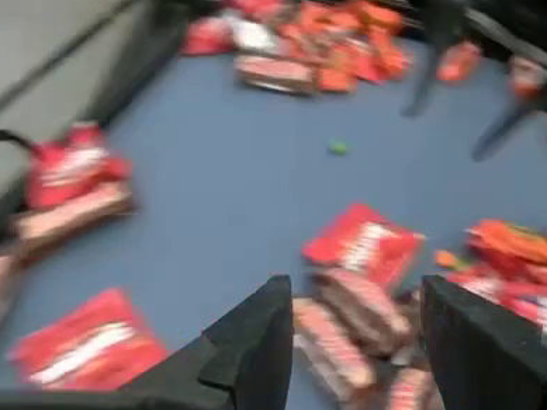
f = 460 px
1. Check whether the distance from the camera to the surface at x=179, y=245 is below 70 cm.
yes
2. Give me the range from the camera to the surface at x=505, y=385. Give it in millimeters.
roughly 63 mm
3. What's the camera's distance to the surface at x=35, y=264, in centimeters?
roughly 36.2 cm
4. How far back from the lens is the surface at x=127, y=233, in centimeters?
roughly 38.5 cm
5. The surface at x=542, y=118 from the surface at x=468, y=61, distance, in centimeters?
roughly 12.4 cm
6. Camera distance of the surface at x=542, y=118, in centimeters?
roughly 51.6 cm
